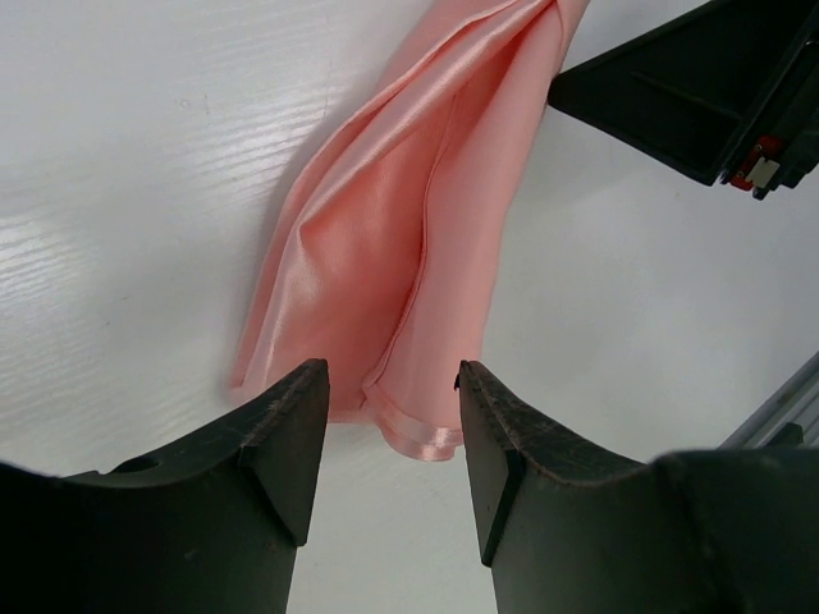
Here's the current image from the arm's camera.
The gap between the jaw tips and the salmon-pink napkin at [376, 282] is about 9.6 cm.
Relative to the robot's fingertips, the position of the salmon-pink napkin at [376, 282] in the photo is higher.
